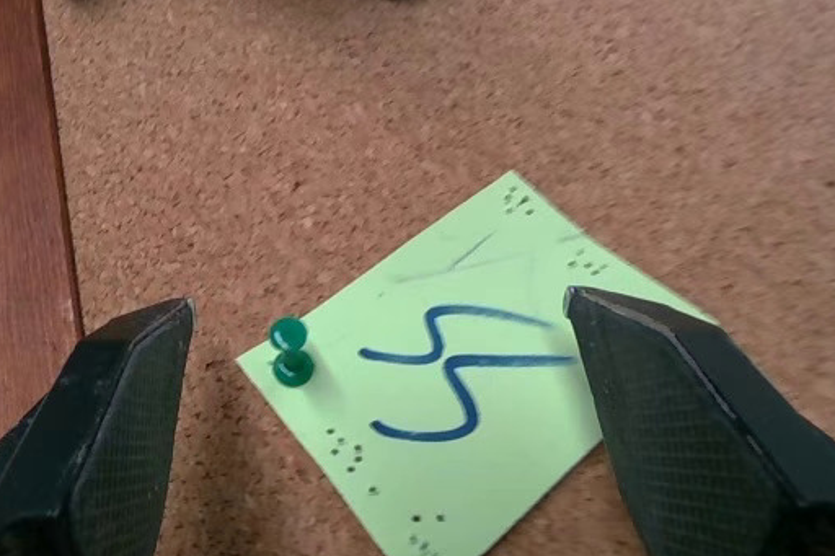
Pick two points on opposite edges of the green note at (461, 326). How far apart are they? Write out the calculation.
Actual size ~ 5.2 cm
Edges: (400, 248), (573, 468)
Size in the image = sqrt((573 - 400)**2 + (468 - 248)**2) = 280 px
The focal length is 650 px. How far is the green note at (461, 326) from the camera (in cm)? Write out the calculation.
Depth = focal length * actual size / size in the image = 650 * 5.2 / 280 = 12.1 cm
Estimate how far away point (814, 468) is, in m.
0.059
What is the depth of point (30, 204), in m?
0.137
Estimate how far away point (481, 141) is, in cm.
15.1
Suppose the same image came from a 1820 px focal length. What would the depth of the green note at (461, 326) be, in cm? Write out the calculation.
Depth = focal length * actual size / size in the image = 1820 * 5.2 / 280 = 33.8 cm
